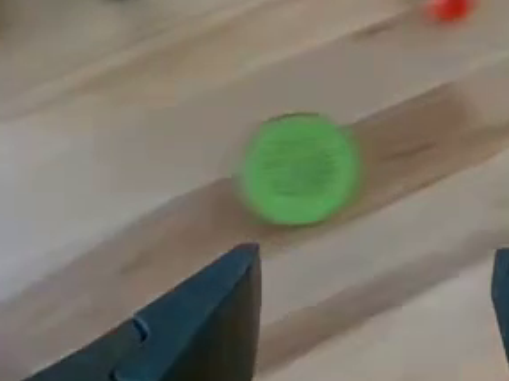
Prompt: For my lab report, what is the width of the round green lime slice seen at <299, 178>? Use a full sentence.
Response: Edge to edge, the round green lime slice seen at <299, 178> spans 5.0 centimeters.

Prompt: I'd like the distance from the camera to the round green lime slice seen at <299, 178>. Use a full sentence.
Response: The distance from the camera to the round green lime slice seen at <299, 178> is 23.8 centimeters.

